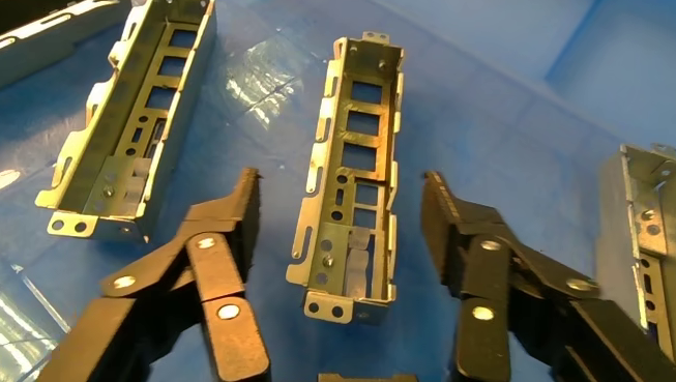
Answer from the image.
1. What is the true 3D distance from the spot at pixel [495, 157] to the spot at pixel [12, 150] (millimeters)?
243
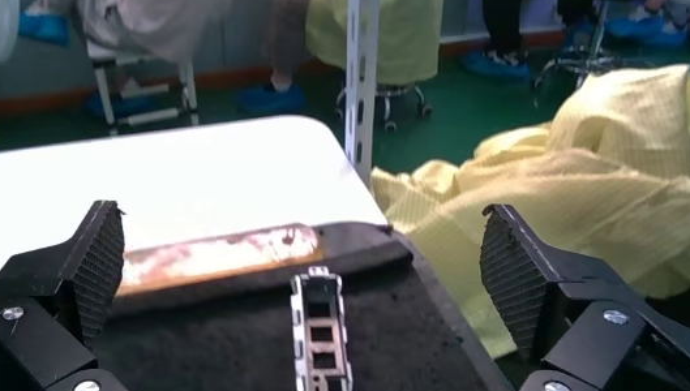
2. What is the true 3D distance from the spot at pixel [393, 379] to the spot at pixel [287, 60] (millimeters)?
2090
